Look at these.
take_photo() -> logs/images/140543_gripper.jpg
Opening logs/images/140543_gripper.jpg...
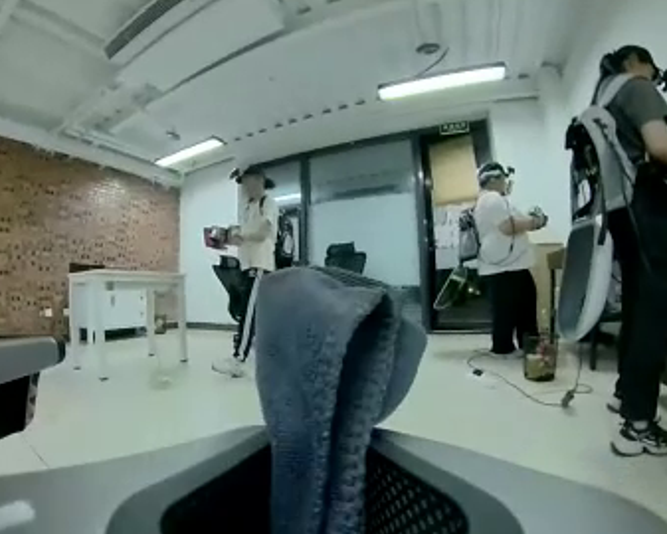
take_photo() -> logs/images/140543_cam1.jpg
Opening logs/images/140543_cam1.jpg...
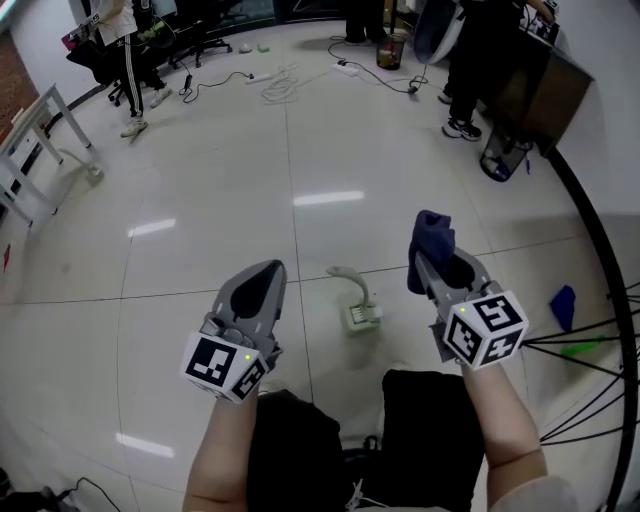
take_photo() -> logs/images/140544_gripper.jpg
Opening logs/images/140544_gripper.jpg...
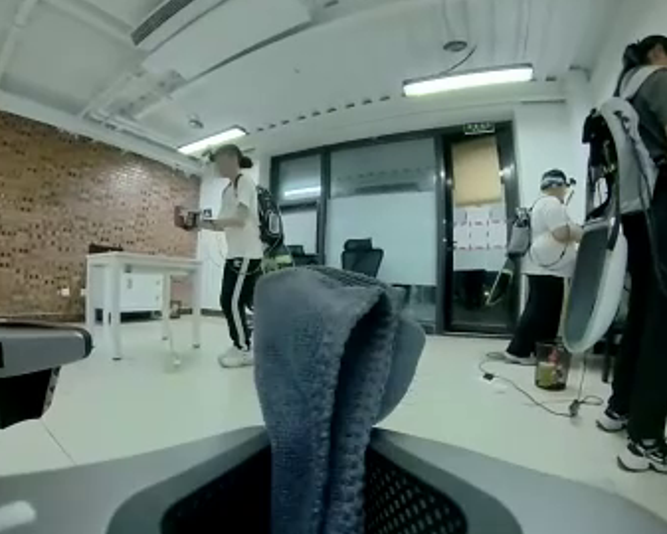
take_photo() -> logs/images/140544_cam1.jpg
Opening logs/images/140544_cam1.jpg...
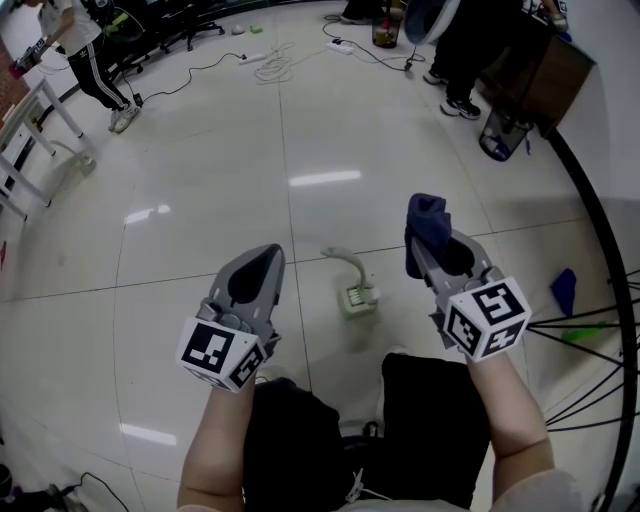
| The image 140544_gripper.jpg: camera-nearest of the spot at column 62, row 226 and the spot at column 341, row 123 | the spot at column 62, row 226 |
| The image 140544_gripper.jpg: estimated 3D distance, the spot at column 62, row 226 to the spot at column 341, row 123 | 3.9 m |
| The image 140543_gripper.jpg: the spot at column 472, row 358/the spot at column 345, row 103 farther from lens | the spot at column 345, row 103 |
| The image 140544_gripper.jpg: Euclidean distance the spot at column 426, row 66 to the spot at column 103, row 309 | 4.7 m |
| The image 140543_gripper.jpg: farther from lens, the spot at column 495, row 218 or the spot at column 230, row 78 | the spot at column 230, row 78 |
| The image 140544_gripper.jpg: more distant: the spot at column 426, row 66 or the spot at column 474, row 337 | the spot at column 474, row 337 |
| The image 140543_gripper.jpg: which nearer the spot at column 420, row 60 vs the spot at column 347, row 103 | the spot at column 420, row 60 |
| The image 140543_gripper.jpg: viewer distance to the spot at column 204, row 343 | 3.2 m |
